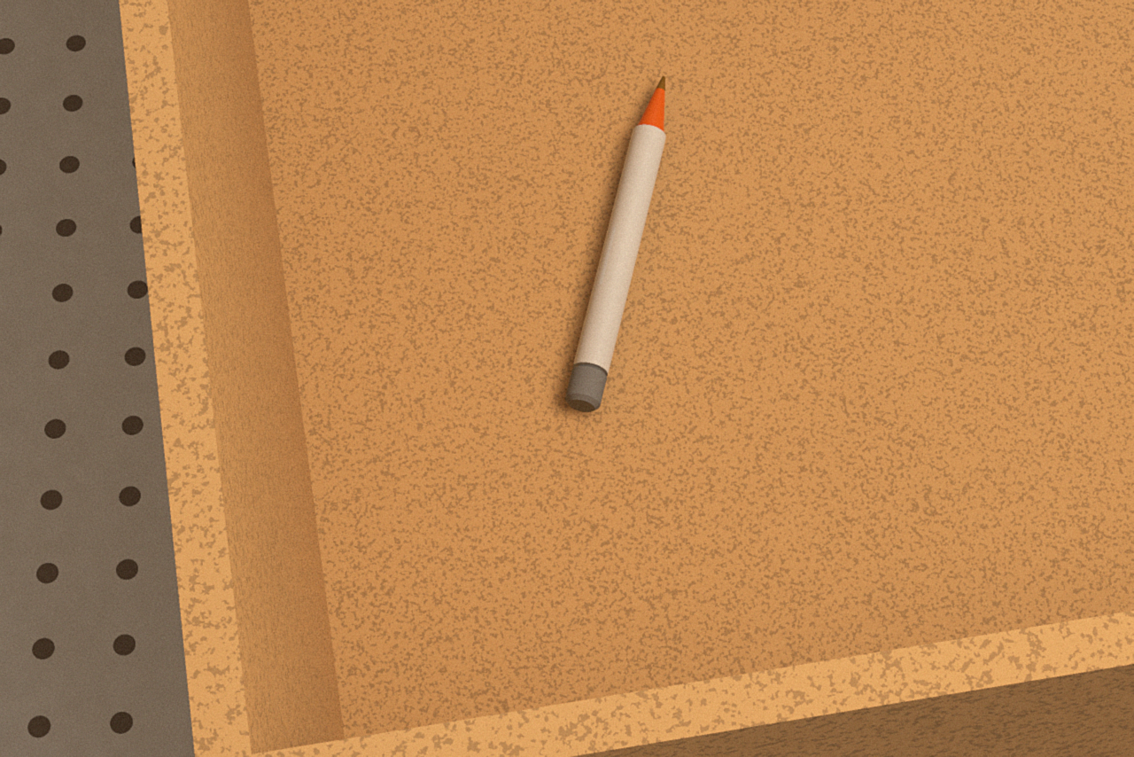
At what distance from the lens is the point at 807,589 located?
19.16 inches

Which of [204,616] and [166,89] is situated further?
[166,89]

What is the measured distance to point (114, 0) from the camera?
21.94 inches

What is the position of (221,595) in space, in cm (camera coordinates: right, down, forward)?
(-3.9, 2.5, 25.5)

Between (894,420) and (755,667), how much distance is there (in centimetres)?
6.7

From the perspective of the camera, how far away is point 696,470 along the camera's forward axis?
1.637 feet

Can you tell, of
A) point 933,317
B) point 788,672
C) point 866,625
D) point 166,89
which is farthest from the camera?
point 933,317

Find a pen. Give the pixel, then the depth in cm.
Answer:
(617,258), 51.3 cm

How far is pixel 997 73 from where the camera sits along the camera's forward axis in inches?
21.46

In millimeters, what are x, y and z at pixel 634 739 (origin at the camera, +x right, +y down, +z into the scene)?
(7, 40, 248)

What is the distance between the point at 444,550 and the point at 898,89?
16.0cm

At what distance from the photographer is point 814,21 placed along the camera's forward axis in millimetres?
551

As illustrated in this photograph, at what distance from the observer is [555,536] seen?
1.614 ft

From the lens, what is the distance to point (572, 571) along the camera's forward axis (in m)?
0.489

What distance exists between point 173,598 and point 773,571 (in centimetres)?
13.0

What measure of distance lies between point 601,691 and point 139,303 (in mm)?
142

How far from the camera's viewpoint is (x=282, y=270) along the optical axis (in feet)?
1.685

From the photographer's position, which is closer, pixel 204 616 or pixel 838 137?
pixel 204 616
